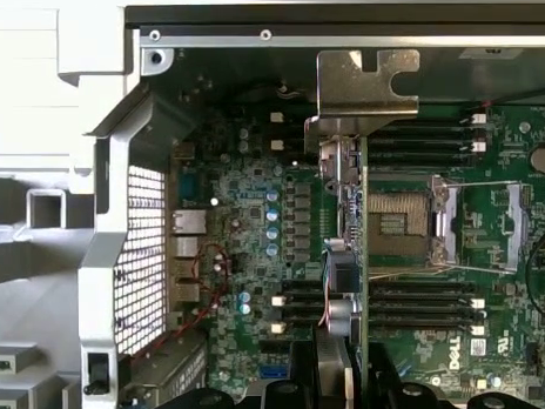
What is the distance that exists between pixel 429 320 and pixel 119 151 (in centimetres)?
24.8

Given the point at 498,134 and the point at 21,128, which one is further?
the point at 21,128

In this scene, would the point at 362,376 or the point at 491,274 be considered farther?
the point at 491,274

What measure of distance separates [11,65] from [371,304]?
13.97 inches

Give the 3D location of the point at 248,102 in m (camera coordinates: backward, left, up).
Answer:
(-0.356, 0.018, 0.076)

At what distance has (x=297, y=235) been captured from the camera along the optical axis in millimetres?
351

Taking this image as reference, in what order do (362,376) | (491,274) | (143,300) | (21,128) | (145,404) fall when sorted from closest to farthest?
(362,376) < (145,404) < (143,300) < (491,274) < (21,128)

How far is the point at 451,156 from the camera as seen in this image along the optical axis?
338 mm

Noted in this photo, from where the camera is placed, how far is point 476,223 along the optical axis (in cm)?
33.8

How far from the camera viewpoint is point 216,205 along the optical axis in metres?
0.361

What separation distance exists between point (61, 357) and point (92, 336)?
0.207 m

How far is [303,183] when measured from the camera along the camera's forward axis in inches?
13.83

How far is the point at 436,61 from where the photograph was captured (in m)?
0.248

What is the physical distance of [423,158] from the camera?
34.2cm

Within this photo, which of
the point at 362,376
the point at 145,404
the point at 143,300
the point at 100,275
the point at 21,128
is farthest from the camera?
the point at 21,128

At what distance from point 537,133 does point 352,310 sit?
0.901 ft

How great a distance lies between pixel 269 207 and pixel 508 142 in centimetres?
18.5

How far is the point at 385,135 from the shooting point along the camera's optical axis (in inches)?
13.64

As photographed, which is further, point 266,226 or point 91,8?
point 266,226

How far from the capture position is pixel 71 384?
0.358m

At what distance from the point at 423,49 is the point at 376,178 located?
0.497 feet

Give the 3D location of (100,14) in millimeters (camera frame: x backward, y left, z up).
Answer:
(-215, 76, 84)

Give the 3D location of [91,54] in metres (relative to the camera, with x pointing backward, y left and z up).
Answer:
(-0.217, 0.081, 0.067)
